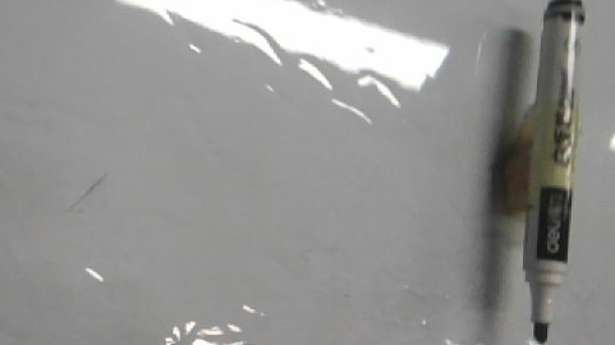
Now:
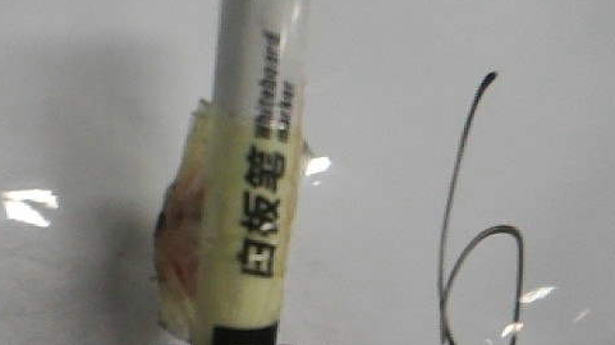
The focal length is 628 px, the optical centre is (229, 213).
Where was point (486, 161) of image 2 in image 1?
out of view
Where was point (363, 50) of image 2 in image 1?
out of view
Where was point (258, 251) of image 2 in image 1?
moved
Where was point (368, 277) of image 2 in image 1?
out of view
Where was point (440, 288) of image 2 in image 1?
out of view
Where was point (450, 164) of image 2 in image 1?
out of view
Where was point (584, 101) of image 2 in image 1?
out of view
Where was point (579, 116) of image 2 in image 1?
out of view
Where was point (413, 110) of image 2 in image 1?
out of view
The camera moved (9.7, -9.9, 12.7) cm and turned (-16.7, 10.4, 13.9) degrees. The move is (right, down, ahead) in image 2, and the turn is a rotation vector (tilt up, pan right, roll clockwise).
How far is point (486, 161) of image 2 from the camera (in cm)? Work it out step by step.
In image 1: out of view, so can't triangulate
Depth by eye ≈ 19.3 cm
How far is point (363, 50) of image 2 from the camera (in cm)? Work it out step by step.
In image 1: out of view, so can't triangulate
Depth by eye ≈ 16.5 cm
